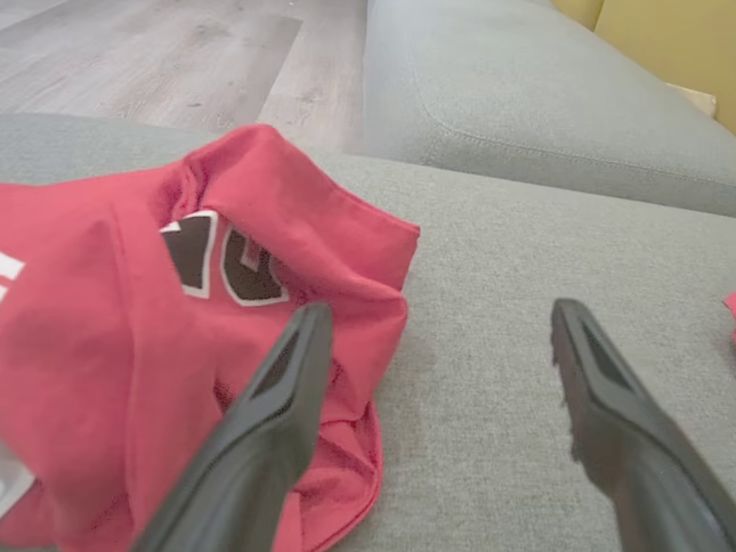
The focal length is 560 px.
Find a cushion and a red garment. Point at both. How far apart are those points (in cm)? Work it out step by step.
Cushion: at (506, 96), depth: about 71.4 cm
Red garment: at (110, 362), depth: about 12.8 cm
Difference in the image plane: about 29.6 cm
Depth difference = 71.4 - 12.8 = 58.6 cm
Total distance = sqrt(difference in the image plane^2 + depth difference^2) = sqrt(29.6^2 + 58.6^2) = 65.7 cm
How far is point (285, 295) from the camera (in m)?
0.21
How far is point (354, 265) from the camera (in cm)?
21.9
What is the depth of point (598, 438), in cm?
7.9
